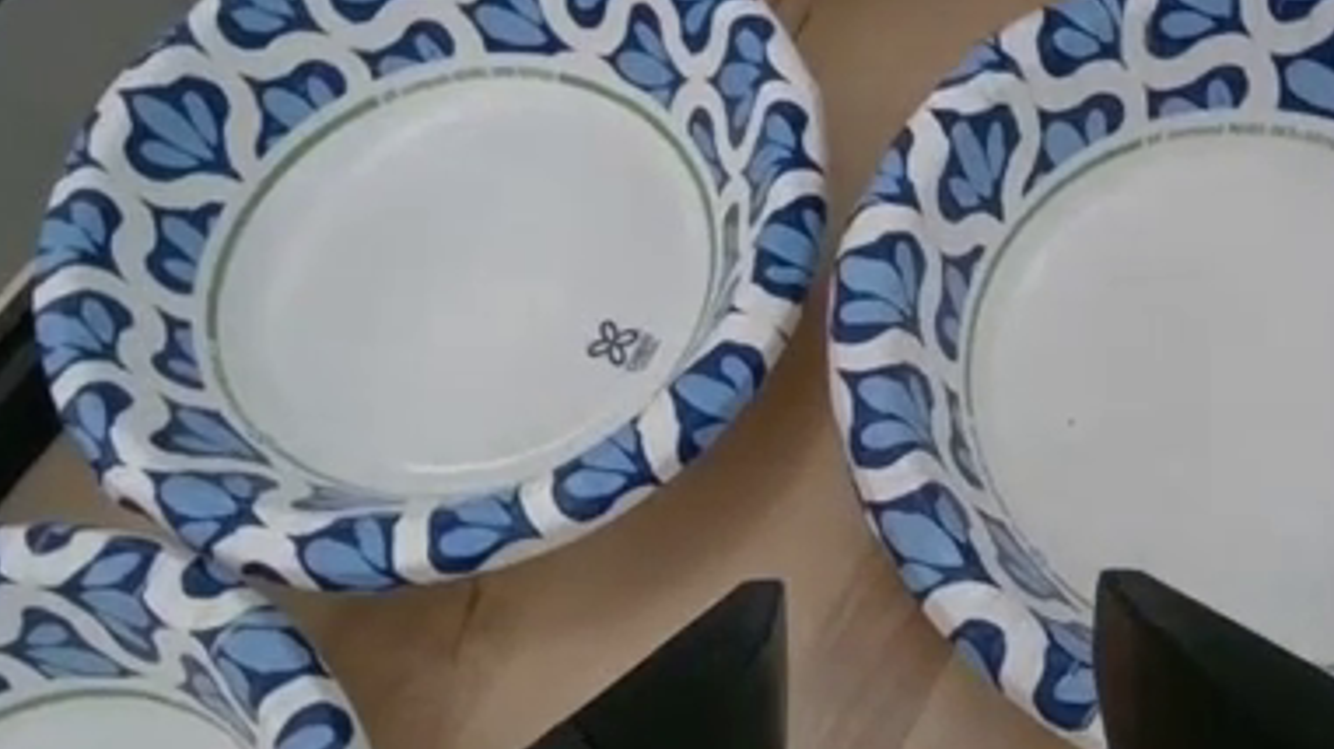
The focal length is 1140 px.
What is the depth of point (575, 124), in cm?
31.3
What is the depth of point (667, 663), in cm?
8.4
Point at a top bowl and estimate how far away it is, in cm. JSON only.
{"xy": [435, 225], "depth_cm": 30.1}
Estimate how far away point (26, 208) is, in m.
1.36
